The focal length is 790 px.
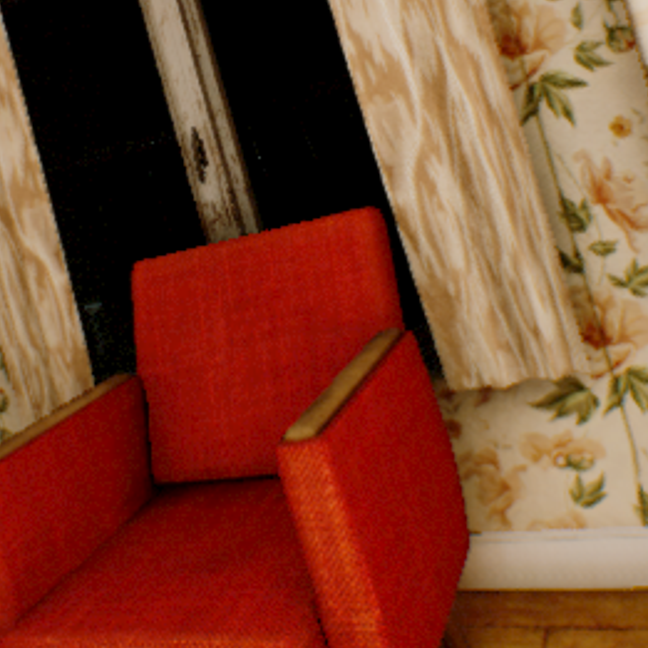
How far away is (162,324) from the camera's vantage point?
2447 millimetres

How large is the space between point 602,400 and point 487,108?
0.85m

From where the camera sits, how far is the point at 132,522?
223cm

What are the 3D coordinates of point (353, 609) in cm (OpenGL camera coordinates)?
(4, -49, -158)

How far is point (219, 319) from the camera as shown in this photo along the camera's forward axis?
237 cm

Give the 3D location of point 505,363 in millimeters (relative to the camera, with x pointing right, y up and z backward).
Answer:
(469, -79, -2246)

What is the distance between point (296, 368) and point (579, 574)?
974 millimetres

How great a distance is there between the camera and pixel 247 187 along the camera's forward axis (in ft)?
8.61

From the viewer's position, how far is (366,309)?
2.18 metres

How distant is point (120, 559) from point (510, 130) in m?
1.44

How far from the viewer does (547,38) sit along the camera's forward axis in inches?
81.6

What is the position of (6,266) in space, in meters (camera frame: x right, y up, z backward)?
(-1.14, 0.21, -2.75)

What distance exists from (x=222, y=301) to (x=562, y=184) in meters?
1.01

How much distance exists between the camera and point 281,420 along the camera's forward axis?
227cm

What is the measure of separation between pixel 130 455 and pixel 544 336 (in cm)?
119

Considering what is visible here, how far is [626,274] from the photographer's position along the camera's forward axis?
2.20 metres

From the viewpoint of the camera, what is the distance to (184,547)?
6.60ft

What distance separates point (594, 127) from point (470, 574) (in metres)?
1.35
